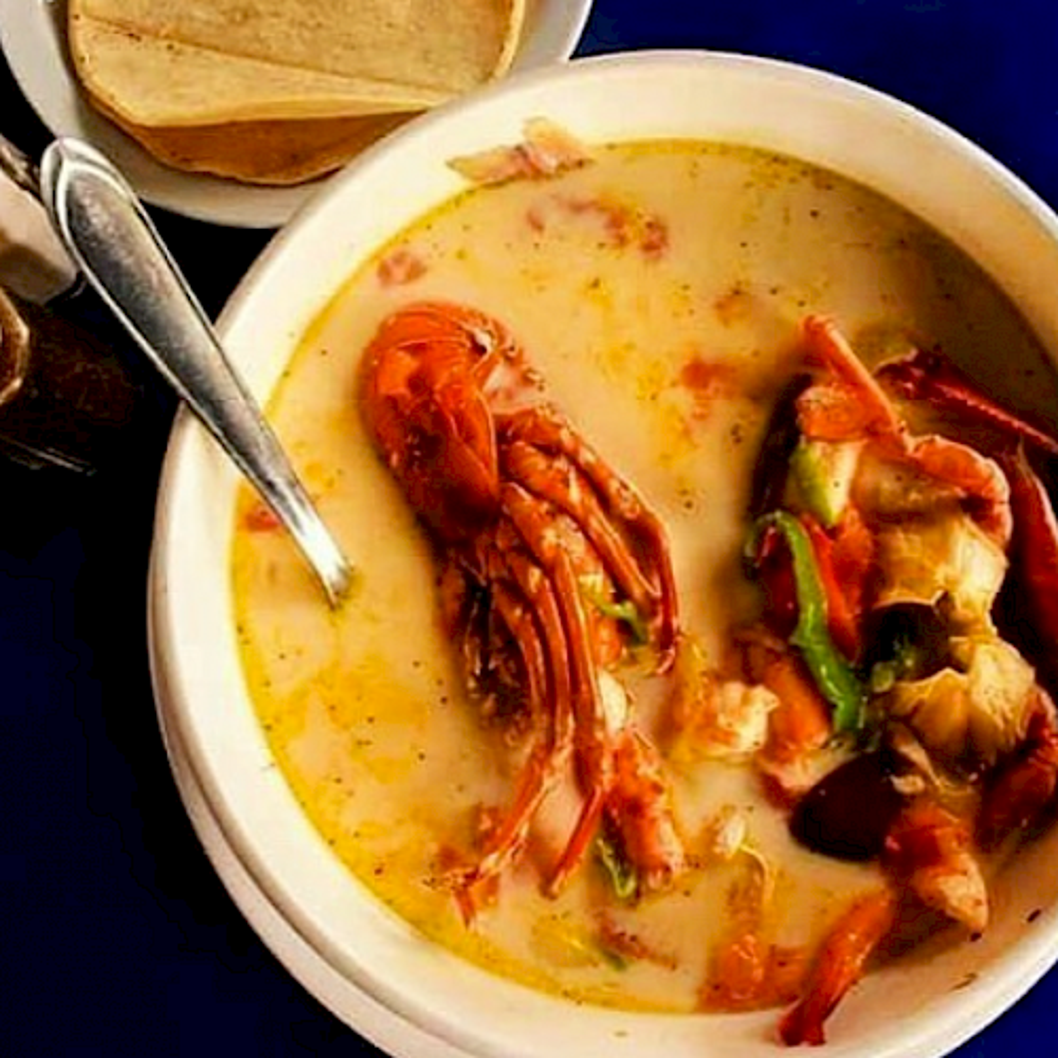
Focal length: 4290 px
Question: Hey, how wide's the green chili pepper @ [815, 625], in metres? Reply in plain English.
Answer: Around 0.009 m across.

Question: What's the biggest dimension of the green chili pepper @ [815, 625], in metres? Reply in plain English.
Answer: Around 0.053 m long.

